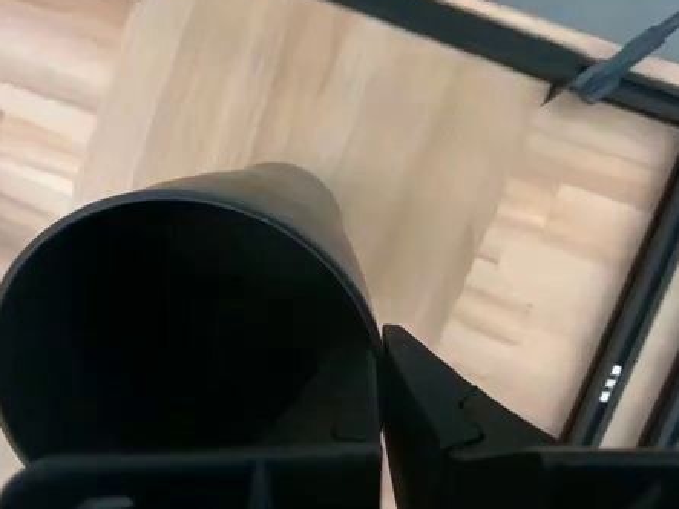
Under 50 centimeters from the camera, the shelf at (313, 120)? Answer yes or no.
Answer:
Yes.
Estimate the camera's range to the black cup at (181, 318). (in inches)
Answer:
6.4 inches.
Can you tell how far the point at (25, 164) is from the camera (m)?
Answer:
0.410 meters.
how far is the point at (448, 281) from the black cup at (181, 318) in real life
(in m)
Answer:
0.126 meters.
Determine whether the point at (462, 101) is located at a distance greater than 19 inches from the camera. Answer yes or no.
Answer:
No.
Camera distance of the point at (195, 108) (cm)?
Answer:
24.4 centimeters.
